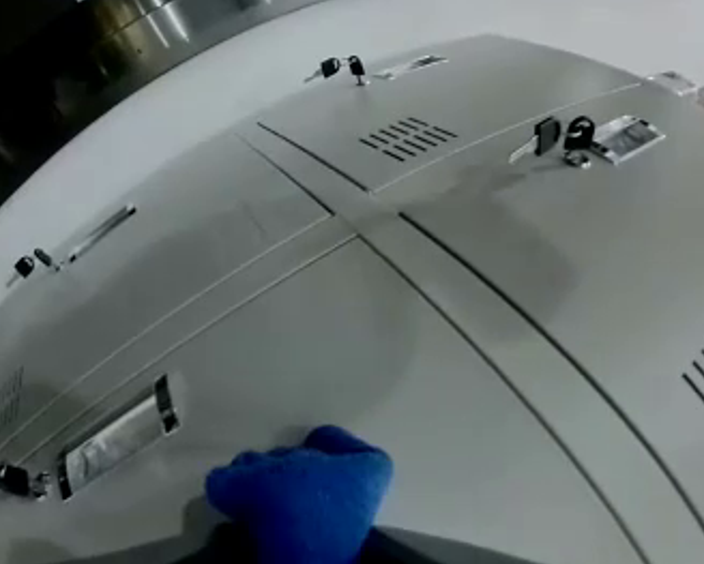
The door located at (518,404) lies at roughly 12.4 cm from the camera.
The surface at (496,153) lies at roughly 25.0 cm from the camera.
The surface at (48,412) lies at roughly 17.3 cm from the camera.
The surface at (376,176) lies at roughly 25.8 cm from the camera.
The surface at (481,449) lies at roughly 11.4 cm from the camera.
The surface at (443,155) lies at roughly 26.1 cm from the camera.
